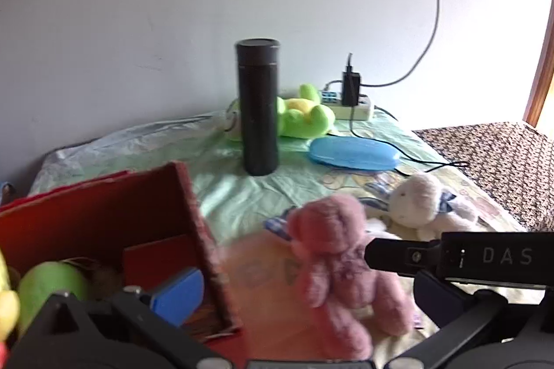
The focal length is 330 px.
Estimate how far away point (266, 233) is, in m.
0.416
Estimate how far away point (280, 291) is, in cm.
34.5
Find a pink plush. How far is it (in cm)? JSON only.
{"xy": [337, 283], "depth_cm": 28.3}
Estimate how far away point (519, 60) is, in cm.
103.5
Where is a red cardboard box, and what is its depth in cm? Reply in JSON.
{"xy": [100, 217], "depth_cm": 27.8}
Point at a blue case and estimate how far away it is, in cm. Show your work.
Pixel: (361, 154)
Opposite edges: (309, 147), (399, 158)
Apparent size = √((399 - 309)² + (158 - 147)²) = 91 px
True size ≈ 15.6 cm
Distance from the camera = focal length × true size / apparent size = 330 × 15.6 / 91 = 56.6 cm
